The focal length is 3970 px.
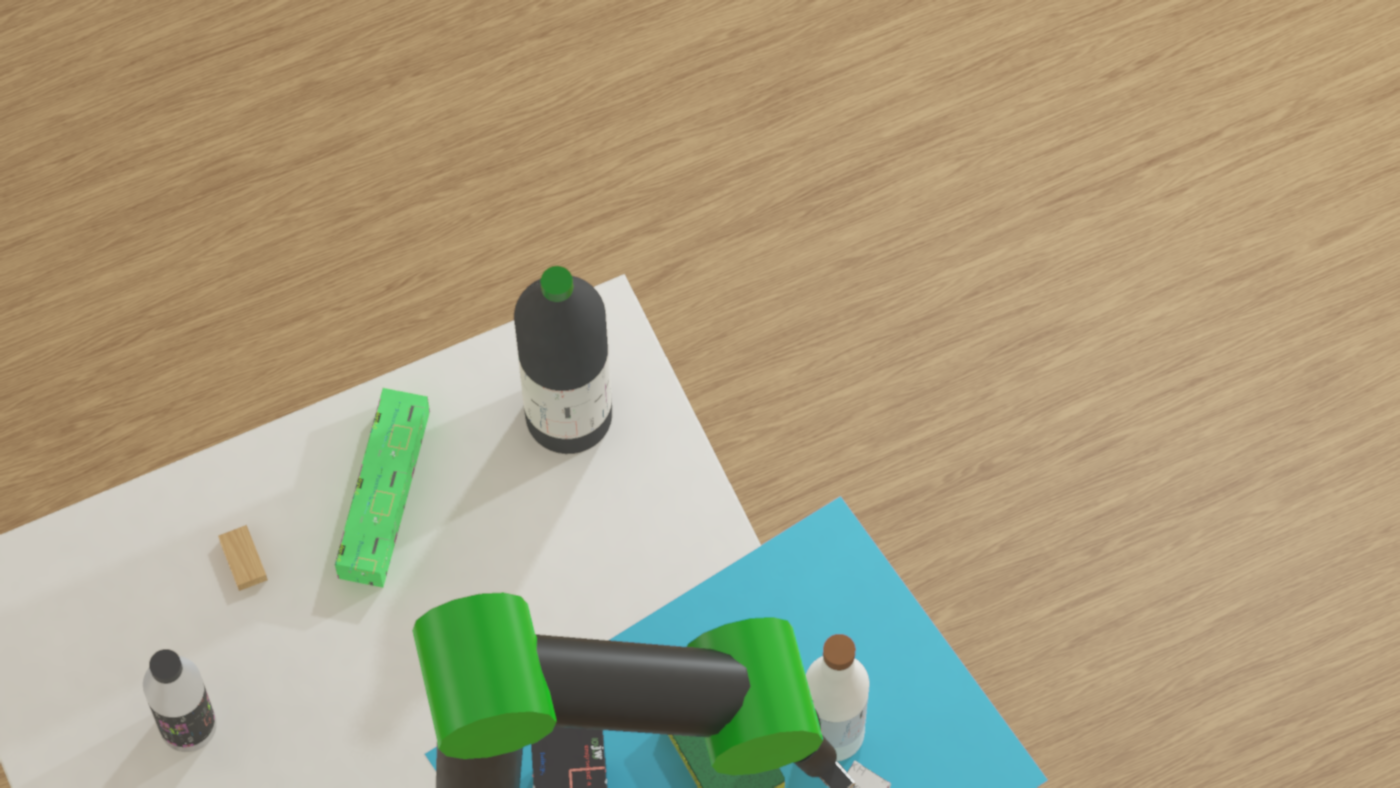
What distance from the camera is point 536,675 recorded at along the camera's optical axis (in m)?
3.016

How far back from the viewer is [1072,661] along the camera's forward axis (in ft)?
14.990

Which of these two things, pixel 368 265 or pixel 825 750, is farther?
pixel 368 265

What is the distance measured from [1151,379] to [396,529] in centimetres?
117.0

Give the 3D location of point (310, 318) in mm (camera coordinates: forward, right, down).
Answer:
(4752, -467, -90)

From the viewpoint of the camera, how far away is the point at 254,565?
12.773 ft

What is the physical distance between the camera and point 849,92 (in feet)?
15.982

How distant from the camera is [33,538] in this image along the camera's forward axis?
3.923m

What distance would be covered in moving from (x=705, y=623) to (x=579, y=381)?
278mm

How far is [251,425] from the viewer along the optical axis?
4.696m

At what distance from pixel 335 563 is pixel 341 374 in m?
0.877

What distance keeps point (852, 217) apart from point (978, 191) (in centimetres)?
15.7

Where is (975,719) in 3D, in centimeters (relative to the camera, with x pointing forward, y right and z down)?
(384.0, 26.7, 31.5)

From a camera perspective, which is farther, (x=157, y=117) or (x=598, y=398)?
(x=157, y=117)

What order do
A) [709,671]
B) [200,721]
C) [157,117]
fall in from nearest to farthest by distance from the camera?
[709,671] < [200,721] < [157,117]

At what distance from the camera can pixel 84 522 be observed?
393.0cm

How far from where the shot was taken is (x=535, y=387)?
3.828 m
